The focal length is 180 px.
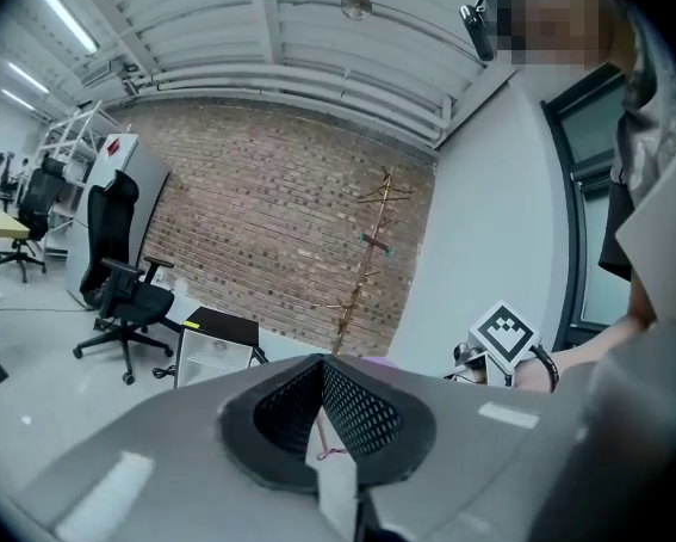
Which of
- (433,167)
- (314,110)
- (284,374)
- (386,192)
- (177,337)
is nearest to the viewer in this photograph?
(284,374)

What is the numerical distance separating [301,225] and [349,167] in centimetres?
70.5

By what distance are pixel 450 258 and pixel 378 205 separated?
74.7 centimetres

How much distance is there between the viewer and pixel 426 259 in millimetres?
1518

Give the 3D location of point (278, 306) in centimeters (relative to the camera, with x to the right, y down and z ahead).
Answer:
(-49.1, 29.5, 142.7)

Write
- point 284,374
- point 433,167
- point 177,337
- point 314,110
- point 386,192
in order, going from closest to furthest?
point 284,374, point 386,192, point 177,337, point 314,110, point 433,167

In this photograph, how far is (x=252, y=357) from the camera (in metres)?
0.813

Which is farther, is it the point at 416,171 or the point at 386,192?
the point at 416,171

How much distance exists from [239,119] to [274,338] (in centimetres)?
217.3

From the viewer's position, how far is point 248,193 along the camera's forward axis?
1.380 m

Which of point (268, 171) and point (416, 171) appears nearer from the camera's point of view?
point (268, 171)

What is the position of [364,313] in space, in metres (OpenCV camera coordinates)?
(0.229, 0.366, 1.538)

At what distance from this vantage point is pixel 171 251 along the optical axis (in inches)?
49.73

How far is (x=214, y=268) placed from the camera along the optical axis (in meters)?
1.339

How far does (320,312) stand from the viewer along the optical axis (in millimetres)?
1480

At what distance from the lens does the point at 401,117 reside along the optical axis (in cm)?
129.2

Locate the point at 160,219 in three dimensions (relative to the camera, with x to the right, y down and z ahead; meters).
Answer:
(-1.700, -0.502, 1.232)

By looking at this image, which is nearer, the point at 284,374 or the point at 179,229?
the point at 284,374

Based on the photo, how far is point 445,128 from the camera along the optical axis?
122.4cm

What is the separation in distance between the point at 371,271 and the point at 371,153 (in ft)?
3.725

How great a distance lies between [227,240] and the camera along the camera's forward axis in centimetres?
135.6

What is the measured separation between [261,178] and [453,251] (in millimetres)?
1672

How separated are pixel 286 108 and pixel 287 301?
1.937m
